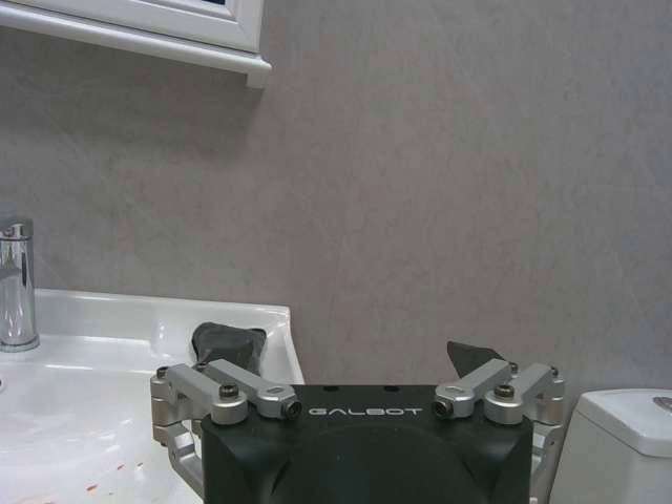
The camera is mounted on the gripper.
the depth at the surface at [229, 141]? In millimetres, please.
approximately 670 millimetres

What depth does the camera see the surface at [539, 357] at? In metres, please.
approximately 0.884 metres

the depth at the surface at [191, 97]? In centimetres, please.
approximately 64.3 centimetres

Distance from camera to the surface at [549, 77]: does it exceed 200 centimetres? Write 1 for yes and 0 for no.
0

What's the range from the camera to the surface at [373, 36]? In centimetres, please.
approximately 68.3 centimetres

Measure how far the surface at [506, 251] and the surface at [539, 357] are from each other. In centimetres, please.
approximately 25.9 centimetres

